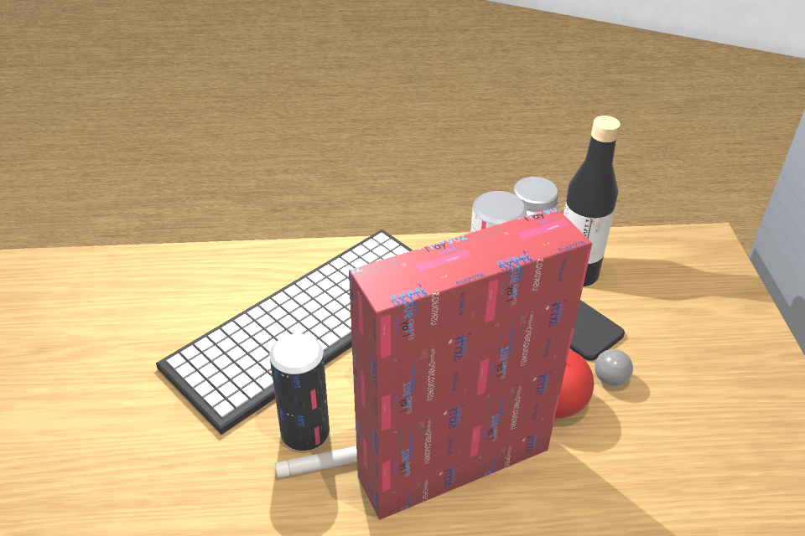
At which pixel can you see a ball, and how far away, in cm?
[614, 368], 93.3 cm

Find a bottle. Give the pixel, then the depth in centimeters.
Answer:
[595,193], 98.9 centimeters

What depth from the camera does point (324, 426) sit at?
879mm

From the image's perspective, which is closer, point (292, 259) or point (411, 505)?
point (411, 505)

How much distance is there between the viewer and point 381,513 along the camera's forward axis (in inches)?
32.41

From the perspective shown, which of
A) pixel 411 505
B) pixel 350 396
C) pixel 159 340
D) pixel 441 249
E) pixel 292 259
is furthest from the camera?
pixel 292 259

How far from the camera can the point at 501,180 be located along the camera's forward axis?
8.142ft

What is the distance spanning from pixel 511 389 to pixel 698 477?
0.813ft

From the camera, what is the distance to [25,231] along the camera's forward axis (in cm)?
228.3

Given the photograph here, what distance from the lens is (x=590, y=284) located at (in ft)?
3.569

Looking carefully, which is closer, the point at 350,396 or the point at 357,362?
the point at 357,362

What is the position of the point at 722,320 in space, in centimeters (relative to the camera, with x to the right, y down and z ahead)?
(40.1, 6.6, 104.3)

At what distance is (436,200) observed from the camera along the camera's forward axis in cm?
240.5

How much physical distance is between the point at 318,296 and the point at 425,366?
0.370 meters

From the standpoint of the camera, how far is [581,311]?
40.97 inches

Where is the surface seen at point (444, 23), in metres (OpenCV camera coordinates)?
(0.162, -0.954, 3.245)

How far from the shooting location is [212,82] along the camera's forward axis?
2892mm

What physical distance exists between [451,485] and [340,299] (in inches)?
11.54

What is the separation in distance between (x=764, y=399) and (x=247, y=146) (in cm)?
195.5
